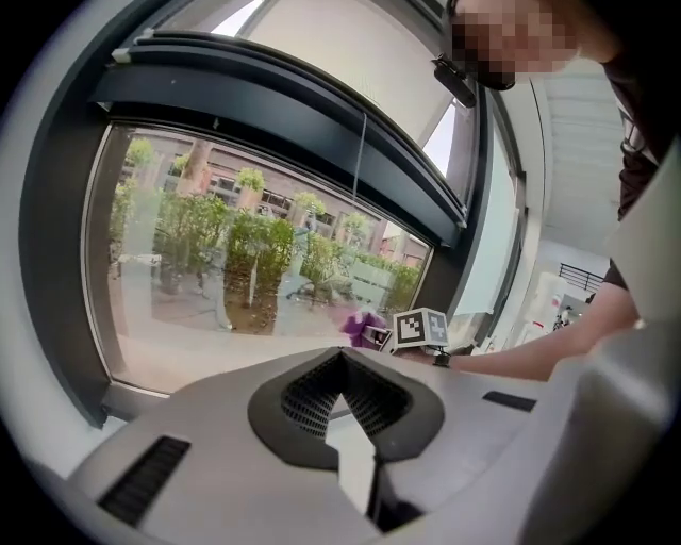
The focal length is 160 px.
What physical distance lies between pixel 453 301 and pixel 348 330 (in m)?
0.33

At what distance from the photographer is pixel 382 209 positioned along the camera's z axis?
333 millimetres

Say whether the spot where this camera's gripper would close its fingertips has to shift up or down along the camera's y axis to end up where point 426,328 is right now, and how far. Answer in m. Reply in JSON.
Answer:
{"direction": "down", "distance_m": 0.044}

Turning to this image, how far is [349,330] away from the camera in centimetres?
40.2

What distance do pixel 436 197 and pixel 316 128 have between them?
0.927 feet

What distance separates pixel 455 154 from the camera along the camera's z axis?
16.77 inches

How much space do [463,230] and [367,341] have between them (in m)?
0.42

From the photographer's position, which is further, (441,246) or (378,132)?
(441,246)

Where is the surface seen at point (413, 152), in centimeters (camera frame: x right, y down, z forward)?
(13.0, -21.1, 23.5)

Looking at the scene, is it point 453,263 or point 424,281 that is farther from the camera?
point 424,281

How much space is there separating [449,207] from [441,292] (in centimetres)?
25.9

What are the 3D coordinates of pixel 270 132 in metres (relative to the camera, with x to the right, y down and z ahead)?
(-0.084, -0.168, 0.151)

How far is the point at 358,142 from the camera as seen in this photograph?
203 mm

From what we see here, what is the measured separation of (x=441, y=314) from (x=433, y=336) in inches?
2.16

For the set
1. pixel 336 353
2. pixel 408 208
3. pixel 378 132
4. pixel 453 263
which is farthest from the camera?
pixel 453 263

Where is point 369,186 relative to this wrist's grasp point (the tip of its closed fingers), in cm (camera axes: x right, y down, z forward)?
(3.9, -18.9, 13.1)

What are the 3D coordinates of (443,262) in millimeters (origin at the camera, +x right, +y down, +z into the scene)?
(327, -26, 461)

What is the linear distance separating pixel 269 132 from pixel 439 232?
1.320ft

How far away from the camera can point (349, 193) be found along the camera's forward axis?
29.7cm

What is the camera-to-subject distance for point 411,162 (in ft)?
0.78

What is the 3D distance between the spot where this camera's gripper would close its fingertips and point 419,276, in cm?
48.9

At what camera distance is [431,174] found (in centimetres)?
27.4

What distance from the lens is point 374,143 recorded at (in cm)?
21.1

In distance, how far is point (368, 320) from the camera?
1.289 feet

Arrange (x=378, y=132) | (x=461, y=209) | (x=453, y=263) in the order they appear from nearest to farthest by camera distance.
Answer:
(x=378, y=132)
(x=461, y=209)
(x=453, y=263)

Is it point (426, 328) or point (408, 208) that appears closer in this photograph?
point (426, 328)
